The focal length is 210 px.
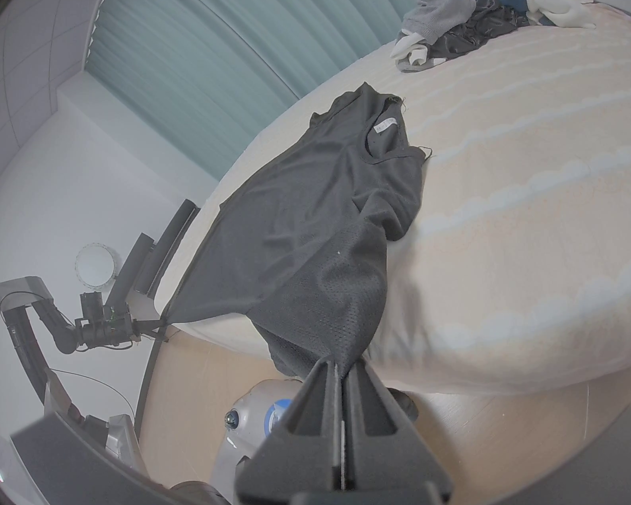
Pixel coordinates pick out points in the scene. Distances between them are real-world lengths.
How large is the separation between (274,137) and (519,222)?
89.6cm

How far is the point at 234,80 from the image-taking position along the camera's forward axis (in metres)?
1.408

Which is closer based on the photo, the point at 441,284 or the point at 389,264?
the point at 441,284

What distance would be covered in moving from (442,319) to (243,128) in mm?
2312

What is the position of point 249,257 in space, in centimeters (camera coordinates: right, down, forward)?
(-9.3, 0.7, 28.6)

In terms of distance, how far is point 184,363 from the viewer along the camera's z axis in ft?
4.331

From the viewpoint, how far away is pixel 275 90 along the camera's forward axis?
1450 millimetres

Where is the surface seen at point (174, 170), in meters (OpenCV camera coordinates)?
(-1.742, -0.978, 2.176)

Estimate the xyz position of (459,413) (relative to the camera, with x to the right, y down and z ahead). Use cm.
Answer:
(28.6, 33.8, 29.7)

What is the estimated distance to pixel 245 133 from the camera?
1.906 m

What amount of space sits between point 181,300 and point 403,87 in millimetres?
645

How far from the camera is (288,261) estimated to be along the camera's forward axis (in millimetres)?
215

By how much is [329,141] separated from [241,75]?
1.813 metres

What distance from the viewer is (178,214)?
218.3 centimetres

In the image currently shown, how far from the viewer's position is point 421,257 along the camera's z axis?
125 millimetres

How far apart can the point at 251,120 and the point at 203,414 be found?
2.303 metres

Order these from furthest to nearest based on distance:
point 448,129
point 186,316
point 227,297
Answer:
point 186,316
point 227,297
point 448,129

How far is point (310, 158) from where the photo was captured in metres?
0.329

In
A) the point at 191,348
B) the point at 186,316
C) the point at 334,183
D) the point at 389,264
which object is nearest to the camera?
the point at 389,264

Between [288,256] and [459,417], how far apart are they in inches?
18.49

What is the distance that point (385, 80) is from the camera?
0.360 m

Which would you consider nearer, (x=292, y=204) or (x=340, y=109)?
(x=292, y=204)

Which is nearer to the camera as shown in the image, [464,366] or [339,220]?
[464,366]
